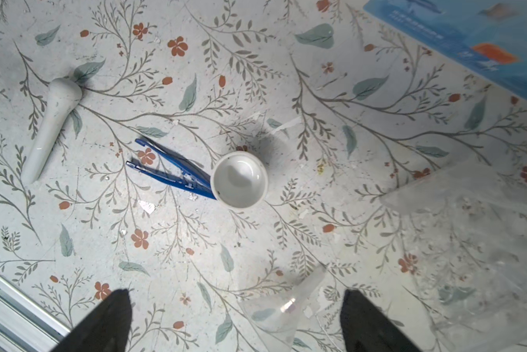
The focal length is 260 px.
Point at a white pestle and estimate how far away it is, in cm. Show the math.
Position in the image: (51, 125)
Edges: (21, 174), (72, 79)
Size in the image = √((72 − 21)² + (174 − 79)²) = 108 px
Real size ≈ 9.4 cm
Depth = focal length × real size ÷ size in the image = 260 × 9.4 ÷ 108 = 22.6 cm
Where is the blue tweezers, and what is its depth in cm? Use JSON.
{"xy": [192, 188], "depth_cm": 23.5}
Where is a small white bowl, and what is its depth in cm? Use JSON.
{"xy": [239, 180], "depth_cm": 23.6}
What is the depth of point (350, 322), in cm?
9.1
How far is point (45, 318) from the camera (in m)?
0.261
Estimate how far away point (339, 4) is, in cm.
22.3
